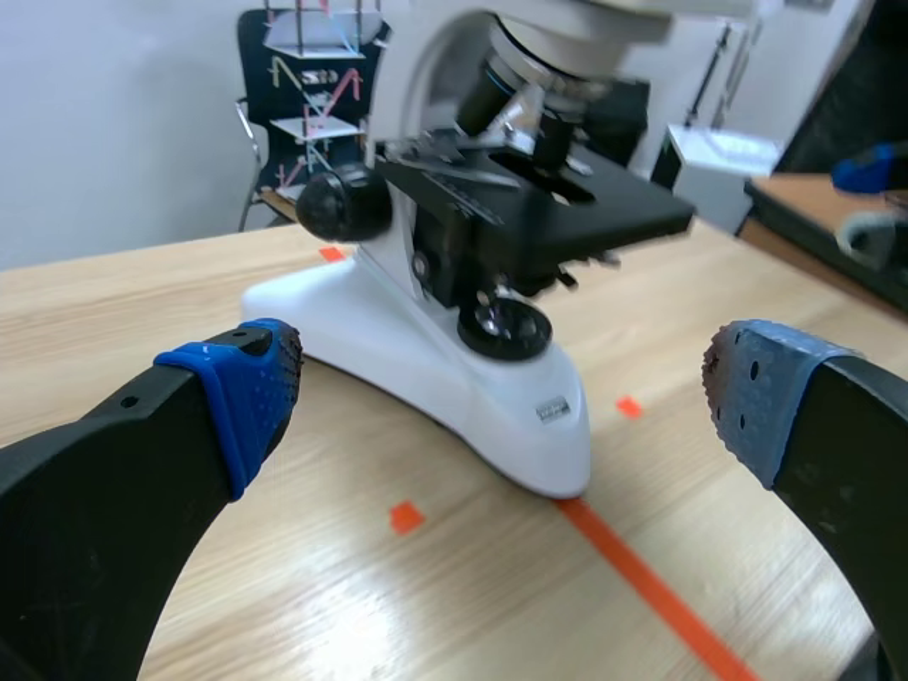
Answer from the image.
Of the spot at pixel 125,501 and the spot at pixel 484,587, the spot at pixel 125,501 is higher.
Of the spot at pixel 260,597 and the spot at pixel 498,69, the spot at pixel 498,69 is higher.
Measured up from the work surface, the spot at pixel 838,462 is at 24 centimeters.
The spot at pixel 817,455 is 24 centimeters above the work surface.
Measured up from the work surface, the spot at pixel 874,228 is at 20 centimeters.
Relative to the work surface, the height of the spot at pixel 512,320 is 9 centimeters.
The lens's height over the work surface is 30 centimeters.
